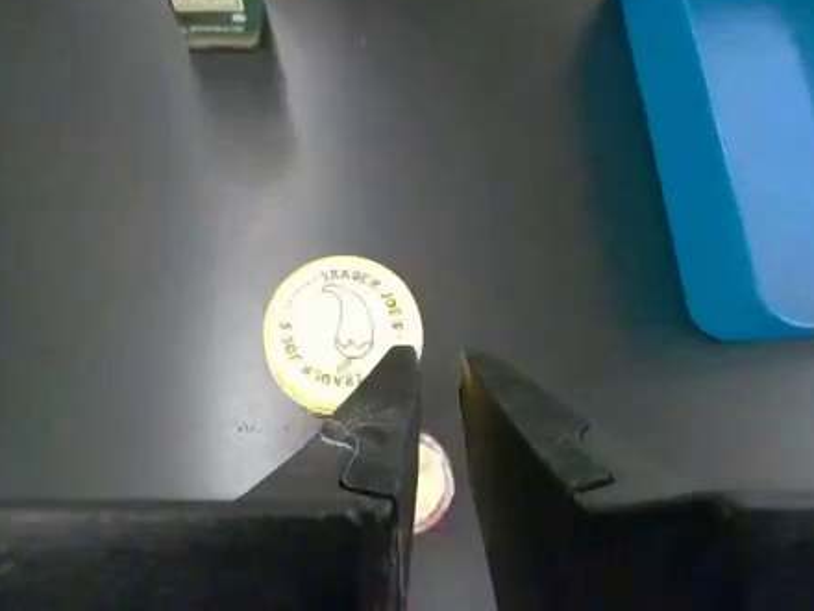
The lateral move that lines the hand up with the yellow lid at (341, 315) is 0.027 metres to the left.
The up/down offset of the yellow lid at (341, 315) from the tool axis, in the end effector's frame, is 0.021 metres down.
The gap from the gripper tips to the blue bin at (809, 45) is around 0.371 metres.
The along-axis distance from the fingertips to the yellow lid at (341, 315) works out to 0.075 metres.
